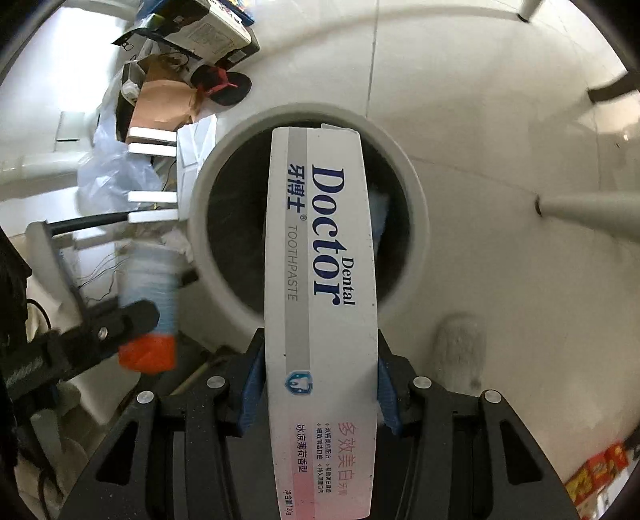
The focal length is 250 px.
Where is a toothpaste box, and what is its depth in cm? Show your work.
Location: (321, 311)
Edges: (265, 323), (377, 323)
Apparent size = 377 - 265 = 112 px
True size ≈ 4.7 cm
Distance = focal length × true size / apparent size = 250 × 4.7 / 112 = 10.5 cm
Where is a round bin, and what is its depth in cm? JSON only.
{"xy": [227, 215], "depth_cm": 30.5}
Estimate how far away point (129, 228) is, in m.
0.615
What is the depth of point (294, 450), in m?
0.087
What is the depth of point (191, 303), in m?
0.649
